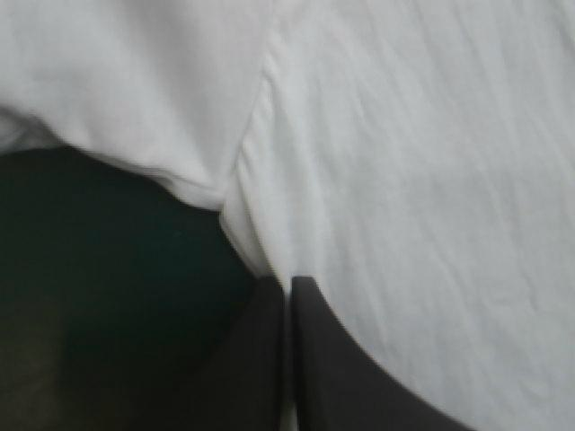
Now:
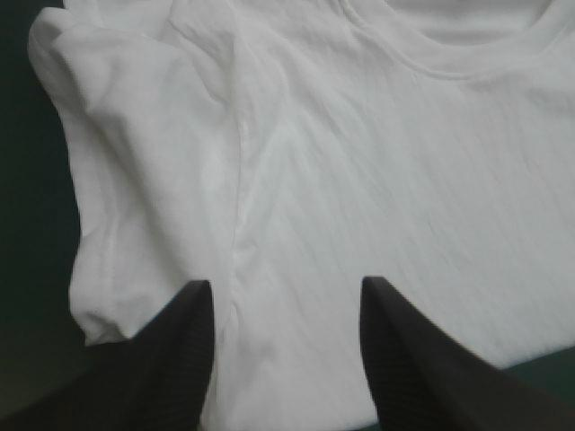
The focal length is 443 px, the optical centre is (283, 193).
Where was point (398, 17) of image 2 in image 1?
out of view
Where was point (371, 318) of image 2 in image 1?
on the gripper
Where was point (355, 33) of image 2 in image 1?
out of view
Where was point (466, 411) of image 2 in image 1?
on the gripper
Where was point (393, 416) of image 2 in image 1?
on the gripper
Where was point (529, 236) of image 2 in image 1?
out of view
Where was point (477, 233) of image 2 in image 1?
out of view
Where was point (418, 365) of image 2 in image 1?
on the gripper
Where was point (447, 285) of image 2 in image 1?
out of view
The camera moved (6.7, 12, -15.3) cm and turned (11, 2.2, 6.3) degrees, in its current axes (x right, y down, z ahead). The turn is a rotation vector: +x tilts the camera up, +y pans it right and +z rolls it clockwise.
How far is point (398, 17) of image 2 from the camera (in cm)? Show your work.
Same point in image 1: out of view, so can't triangulate
Depth ~ 30.3 cm
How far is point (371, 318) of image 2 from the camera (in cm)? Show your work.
Same point in image 1: it moves with the camera, so can't triangulate
Depth ~ 10.5 cm
